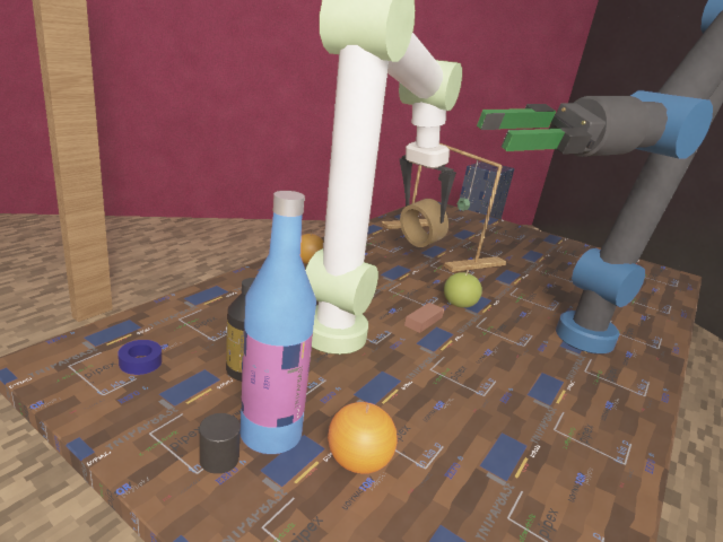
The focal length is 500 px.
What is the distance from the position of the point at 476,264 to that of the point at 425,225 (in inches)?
10.81

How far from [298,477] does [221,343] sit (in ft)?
0.915

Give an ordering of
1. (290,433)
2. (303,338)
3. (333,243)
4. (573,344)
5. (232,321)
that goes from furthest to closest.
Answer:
(573,344) > (333,243) > (232,321) > (290,433) > (303,338)

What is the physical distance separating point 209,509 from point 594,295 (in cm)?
69.5

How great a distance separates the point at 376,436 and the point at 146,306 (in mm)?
490

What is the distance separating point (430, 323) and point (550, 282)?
399mm

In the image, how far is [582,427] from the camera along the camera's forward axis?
70.9 cm

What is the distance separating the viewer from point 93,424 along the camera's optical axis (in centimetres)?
57.3

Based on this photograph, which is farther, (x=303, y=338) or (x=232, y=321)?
(x=232, y=321)

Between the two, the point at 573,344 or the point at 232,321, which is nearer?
the point at 232,321

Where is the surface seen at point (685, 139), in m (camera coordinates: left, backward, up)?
(-0.402, -0.660, 0.164)

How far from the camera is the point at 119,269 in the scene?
2.478 m

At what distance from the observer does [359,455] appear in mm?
536

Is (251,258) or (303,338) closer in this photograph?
(303,338)

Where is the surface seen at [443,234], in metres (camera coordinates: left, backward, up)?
(-0.170, -1.064, 0.077)

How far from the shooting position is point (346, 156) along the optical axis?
26.03 inches

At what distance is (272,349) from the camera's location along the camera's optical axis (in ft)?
1.691

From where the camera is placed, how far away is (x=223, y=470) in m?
0.537

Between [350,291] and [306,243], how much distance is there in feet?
1.089

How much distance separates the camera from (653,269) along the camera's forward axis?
1.328 meters

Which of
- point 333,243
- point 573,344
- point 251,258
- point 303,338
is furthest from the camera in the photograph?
point 251,258

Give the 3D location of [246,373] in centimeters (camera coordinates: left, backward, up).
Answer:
(12.7, -54.5, -11.3)

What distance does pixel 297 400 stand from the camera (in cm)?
56.1
